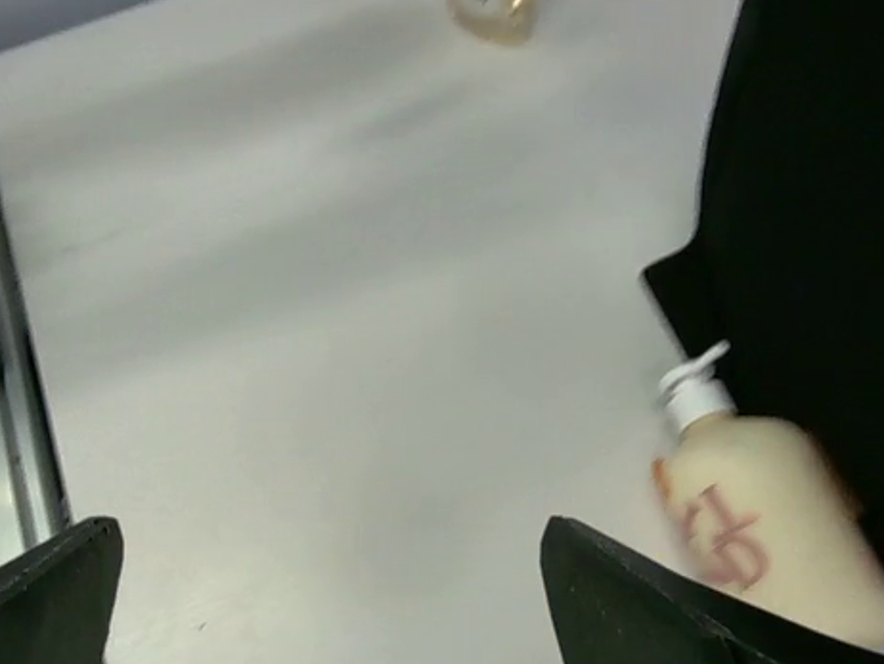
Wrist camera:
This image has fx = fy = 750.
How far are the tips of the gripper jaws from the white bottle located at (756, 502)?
29.6 centimeters, roughly.

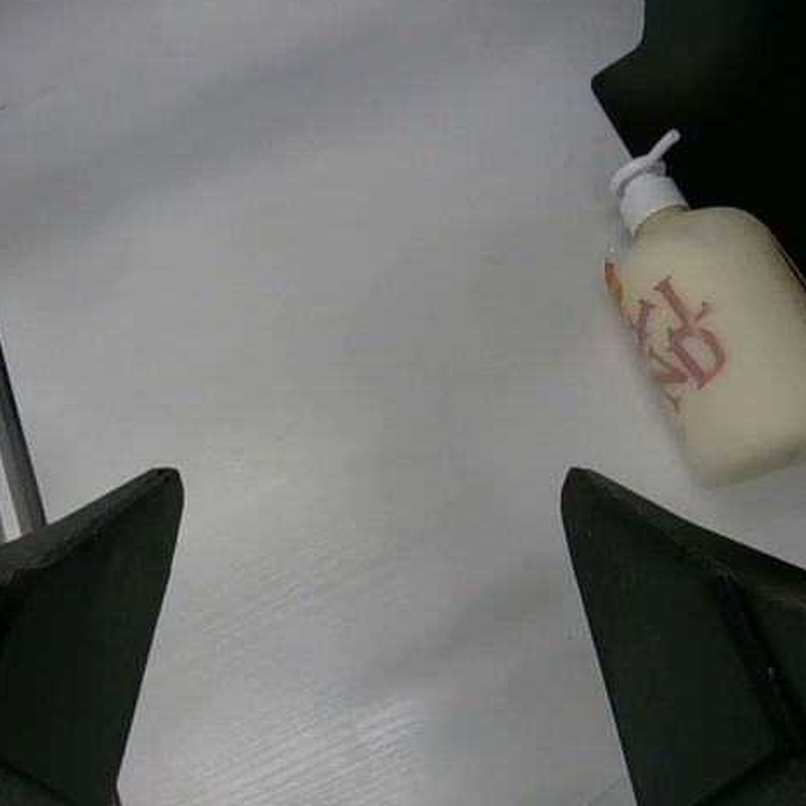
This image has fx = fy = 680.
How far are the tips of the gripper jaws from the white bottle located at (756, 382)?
21.2 centimeters, roughly.

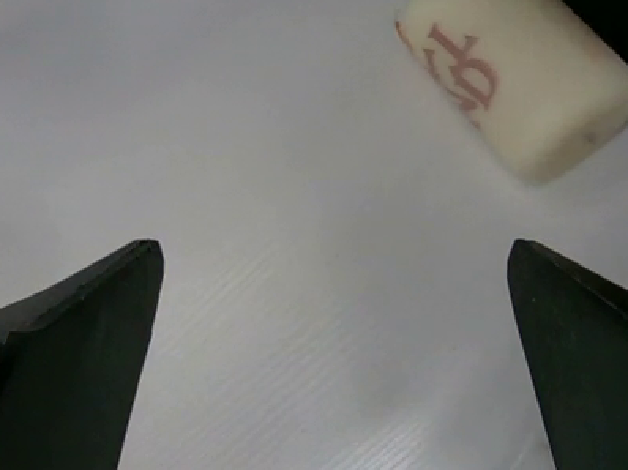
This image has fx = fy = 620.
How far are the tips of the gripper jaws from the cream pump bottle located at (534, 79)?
17.9 centimeters, roughly.

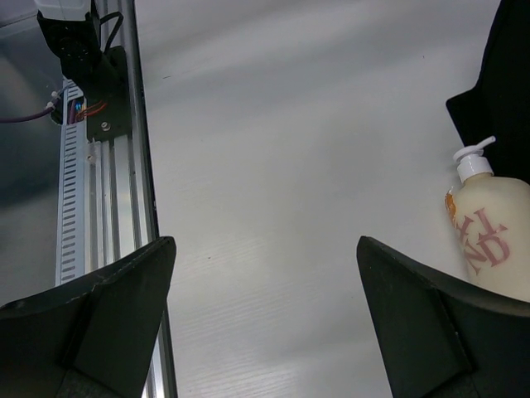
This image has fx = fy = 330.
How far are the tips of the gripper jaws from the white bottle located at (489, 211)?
25.5 centimeters, roughly.

